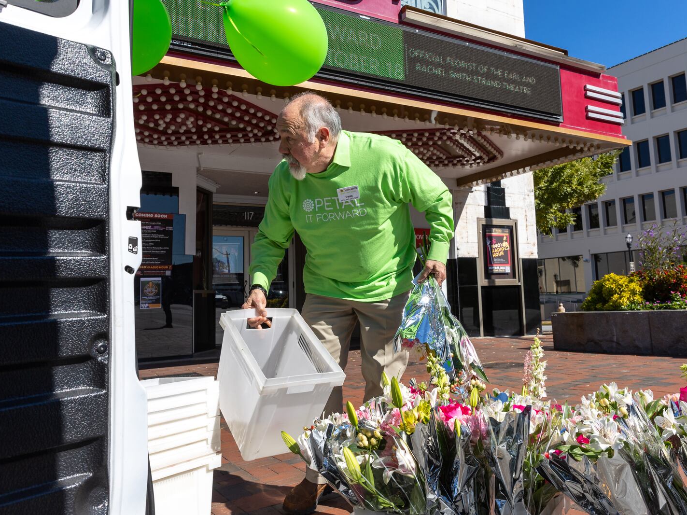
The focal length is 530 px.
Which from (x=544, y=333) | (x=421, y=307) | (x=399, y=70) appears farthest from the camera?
(x=544, y=333)

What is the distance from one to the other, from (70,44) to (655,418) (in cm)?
186

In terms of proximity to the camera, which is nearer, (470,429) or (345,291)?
(470,429)

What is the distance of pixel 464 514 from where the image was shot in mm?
1579

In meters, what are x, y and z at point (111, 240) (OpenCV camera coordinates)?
(-0.57, -0.04, 1.28)

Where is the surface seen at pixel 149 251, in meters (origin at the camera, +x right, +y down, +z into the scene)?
(-3.03, -0.09, 8.16)

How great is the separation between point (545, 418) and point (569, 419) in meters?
0.09

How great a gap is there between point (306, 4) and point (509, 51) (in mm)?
6274

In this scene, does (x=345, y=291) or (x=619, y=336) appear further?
(x=619, y=336)

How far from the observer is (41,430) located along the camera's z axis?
1151mm

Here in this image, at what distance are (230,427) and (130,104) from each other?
4.88 ft

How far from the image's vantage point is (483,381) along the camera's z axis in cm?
237

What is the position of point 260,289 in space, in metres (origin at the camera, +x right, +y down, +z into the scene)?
(-0.41, 0.16, 2.59)

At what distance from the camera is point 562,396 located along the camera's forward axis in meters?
4.86

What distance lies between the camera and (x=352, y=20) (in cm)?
655

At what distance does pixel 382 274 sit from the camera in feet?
8.87

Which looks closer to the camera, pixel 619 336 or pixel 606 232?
pixel 619 336

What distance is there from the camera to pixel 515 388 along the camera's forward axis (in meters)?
5.15

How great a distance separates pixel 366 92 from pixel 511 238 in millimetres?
6676

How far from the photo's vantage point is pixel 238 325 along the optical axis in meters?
2.40

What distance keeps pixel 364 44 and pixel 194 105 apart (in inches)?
89.6

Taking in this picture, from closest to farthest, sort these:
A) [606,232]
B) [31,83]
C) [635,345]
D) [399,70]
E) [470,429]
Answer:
[31,83] → [470,429] → [399,70] → [635,345] → [606,232]

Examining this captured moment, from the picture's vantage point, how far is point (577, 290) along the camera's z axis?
41.7 m
